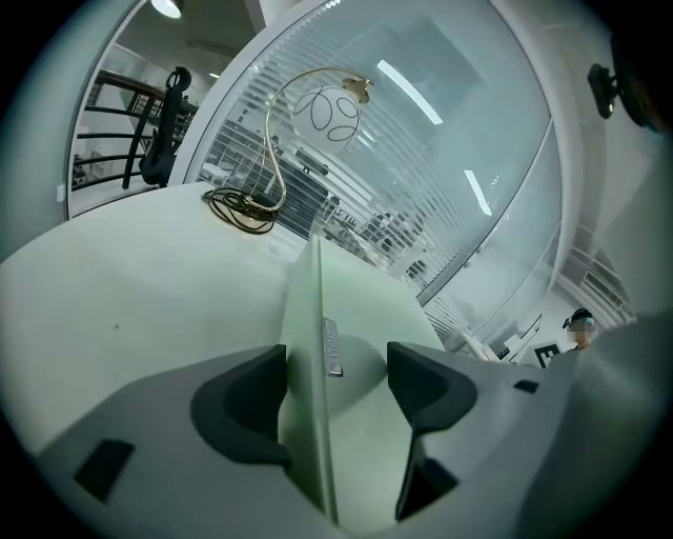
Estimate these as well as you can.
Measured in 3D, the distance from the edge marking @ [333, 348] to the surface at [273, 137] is 47 centimetres.
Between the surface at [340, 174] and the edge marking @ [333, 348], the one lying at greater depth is the surface at [340, 174].
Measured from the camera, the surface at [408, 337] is 12 centimetres away.
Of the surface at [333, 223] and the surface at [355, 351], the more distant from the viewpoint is the surface at [333, 223].
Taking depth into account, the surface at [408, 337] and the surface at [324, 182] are 41 centimetres apart.
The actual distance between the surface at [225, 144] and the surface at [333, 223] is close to 37 centimetres.
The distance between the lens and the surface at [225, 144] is 30 centimetres.
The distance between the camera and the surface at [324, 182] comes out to 40 centimetres.
